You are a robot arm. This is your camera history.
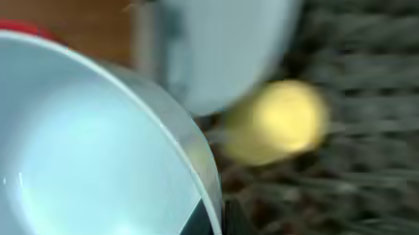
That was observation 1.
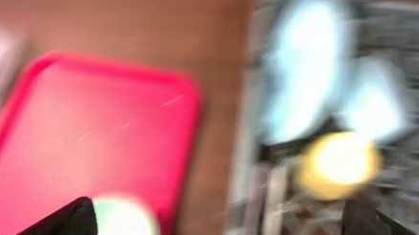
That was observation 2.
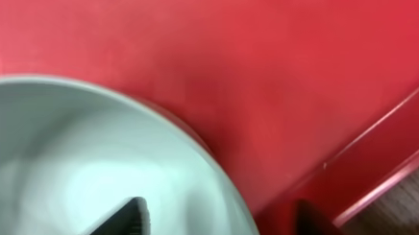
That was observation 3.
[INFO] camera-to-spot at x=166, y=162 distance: 12.1 centimetres
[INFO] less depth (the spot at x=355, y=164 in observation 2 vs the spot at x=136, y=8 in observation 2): The spot at x=355, y=164 in observation 2
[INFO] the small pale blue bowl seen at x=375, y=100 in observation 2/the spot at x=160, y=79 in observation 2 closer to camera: The small pale blue bowl seen at x=375, y=100 in observation 2
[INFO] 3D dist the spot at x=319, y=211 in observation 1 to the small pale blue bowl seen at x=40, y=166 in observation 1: 28.3 centimetres
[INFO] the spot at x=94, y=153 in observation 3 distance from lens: 12.0 centimetres
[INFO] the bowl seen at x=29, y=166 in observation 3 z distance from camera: 11.7 centimetres
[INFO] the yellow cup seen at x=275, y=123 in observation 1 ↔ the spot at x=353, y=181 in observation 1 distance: 16.8 centimetres
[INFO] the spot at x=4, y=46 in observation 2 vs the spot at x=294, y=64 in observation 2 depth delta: 16.3 centimetres
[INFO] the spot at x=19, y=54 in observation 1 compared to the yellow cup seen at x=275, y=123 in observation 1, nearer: The spot at x=19, y=54 in observation 1
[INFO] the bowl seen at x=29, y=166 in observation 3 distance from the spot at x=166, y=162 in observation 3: 5.0 centimetres
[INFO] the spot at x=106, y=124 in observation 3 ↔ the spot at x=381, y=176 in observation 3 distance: 10.0 centimetres
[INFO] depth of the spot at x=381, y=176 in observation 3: 11.0 centimetres
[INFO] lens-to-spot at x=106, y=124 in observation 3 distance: 11.5 centimetres
